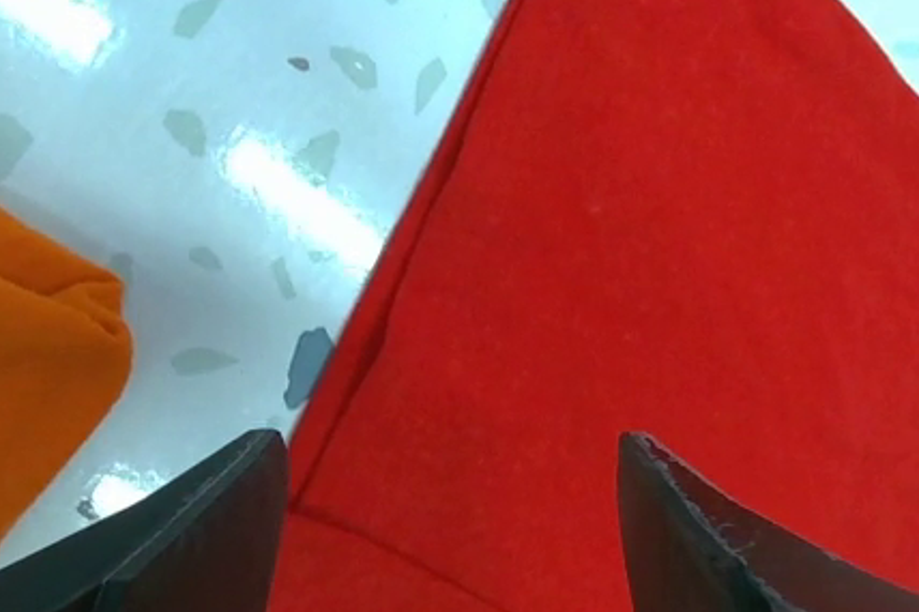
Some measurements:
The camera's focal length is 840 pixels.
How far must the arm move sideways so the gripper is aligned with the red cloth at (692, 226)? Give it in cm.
7.0 cm right
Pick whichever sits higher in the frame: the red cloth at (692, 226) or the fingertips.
the red cloth at (692, 226)
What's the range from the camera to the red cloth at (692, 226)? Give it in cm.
26.0 cm
